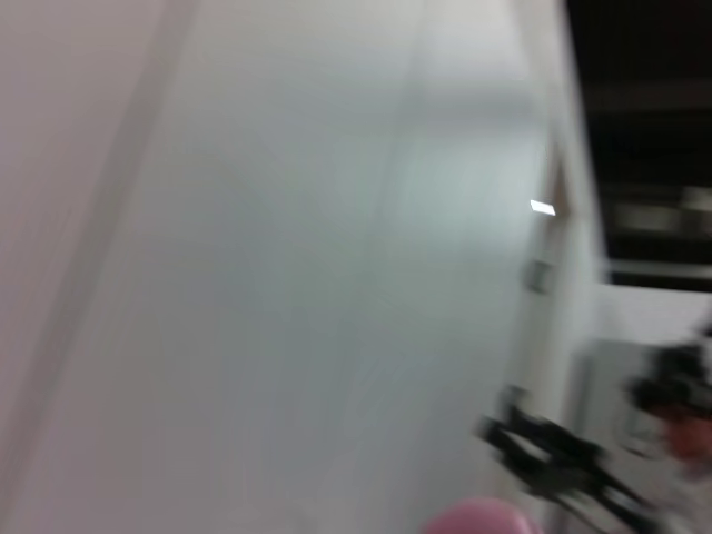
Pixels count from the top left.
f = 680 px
> In terms of distance from the camera, does the spot at column 238, row 56 exceed the spot at column 81, row 415? (Y/N)
Y
> Check: the spot at column 397, row 265 nearer than 100 cm to camera? (Y/N)
Y
> What distance is the spot at column 259, row 154 from the camera at, in centimeters? Tell me briefly.
It's 49.1 cm away.
